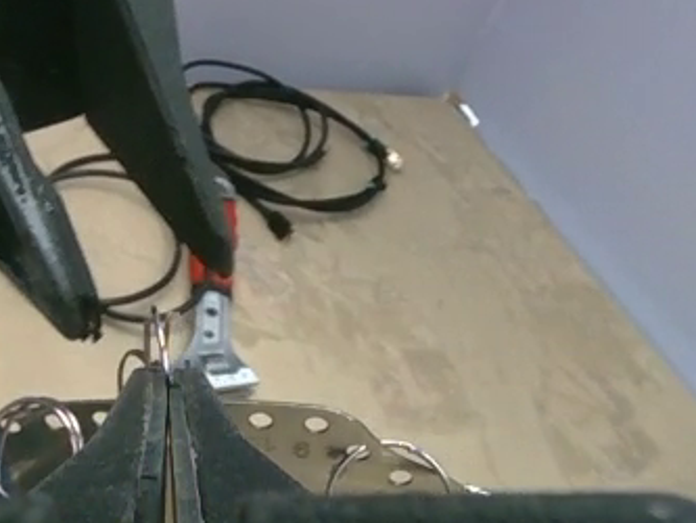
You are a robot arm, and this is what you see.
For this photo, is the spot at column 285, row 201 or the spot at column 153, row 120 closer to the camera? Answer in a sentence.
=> The spot at column 153, row 120 is closer to the camera.
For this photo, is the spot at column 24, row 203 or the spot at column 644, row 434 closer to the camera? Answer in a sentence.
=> The spot at column 24, row 203 is closer to the camera.
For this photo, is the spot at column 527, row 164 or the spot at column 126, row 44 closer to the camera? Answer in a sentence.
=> The spot at column 126, row 44 is closer to the camera.
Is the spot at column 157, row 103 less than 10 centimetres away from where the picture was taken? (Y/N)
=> N
